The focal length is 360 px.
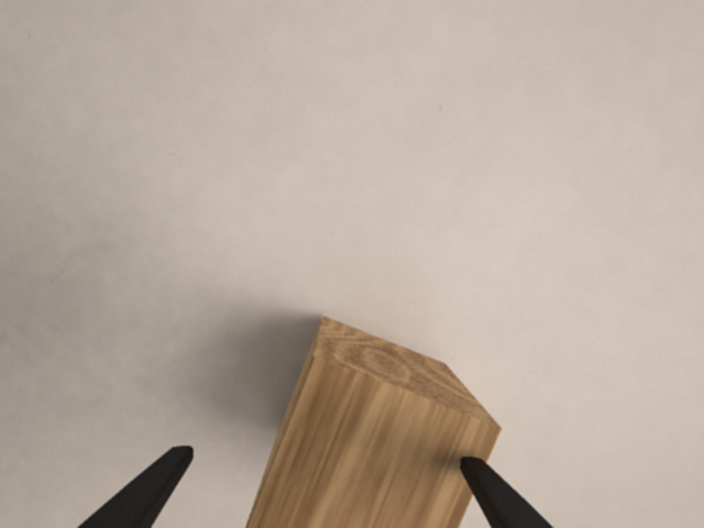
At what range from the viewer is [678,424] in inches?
6.86

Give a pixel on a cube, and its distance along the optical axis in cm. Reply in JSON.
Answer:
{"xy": [372, 440], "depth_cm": 10.8}

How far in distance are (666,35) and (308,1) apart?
0.16m

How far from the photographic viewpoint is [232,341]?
0.17 m

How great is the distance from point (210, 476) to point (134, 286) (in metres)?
0.10

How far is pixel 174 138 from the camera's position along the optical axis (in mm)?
159

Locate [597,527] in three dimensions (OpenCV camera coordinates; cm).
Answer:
(11.4, 12.3, 17.6)

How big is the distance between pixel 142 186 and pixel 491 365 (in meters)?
0.18

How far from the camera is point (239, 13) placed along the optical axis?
0.517 feet

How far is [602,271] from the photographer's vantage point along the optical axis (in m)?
0.17

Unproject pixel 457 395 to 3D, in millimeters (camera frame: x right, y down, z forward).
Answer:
(35, 45, 125)

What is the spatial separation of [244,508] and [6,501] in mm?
120

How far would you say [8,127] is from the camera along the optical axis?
0.16 meters

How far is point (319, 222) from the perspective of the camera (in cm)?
16.4

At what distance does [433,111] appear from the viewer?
0.534 feet
